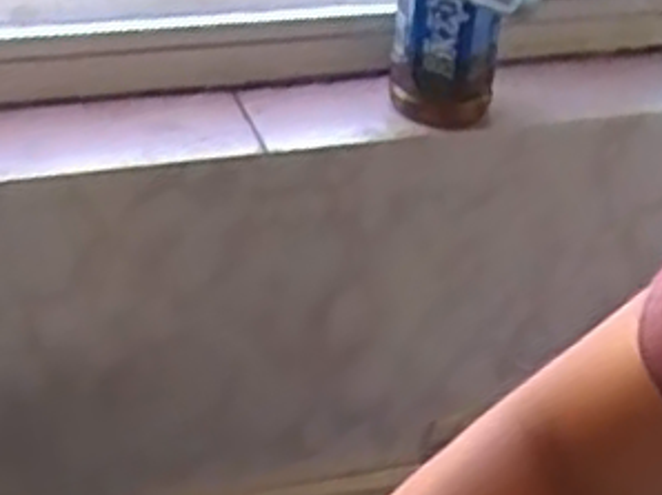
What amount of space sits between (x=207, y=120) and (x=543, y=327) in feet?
1.164

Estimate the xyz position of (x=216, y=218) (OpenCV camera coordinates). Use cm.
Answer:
(-8.7, -2.3, 98.8)

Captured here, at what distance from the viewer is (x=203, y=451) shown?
3.588 ft

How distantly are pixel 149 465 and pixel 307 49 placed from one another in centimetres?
37.0

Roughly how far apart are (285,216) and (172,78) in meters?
0.148

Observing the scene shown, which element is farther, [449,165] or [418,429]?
[418,429]

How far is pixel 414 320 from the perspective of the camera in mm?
1095

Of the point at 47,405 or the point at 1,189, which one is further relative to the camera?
the point at 47,405

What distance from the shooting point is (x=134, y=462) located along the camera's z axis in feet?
3.550

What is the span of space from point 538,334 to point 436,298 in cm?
11.3

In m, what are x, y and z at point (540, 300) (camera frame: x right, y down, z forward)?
(0.187, 0.048, 1.124)

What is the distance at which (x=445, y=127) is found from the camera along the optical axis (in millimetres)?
1011

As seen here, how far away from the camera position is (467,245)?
1.077m

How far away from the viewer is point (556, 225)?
1090 mm

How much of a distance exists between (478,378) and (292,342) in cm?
18.2

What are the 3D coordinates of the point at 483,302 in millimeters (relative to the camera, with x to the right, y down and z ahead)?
(133, 49, 1108)

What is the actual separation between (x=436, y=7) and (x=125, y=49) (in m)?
0.247

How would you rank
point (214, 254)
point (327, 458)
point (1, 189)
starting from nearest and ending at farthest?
1. point (1, 189)
2. point (214, 254)
3. point (327, 458)

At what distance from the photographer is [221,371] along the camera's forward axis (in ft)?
3.499

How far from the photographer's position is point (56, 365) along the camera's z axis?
102.1 centimetres

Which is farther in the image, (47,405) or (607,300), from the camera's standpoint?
(607,300)

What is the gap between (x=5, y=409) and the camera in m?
1.024

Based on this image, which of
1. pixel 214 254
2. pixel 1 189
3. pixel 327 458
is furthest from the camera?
pixel 327 458
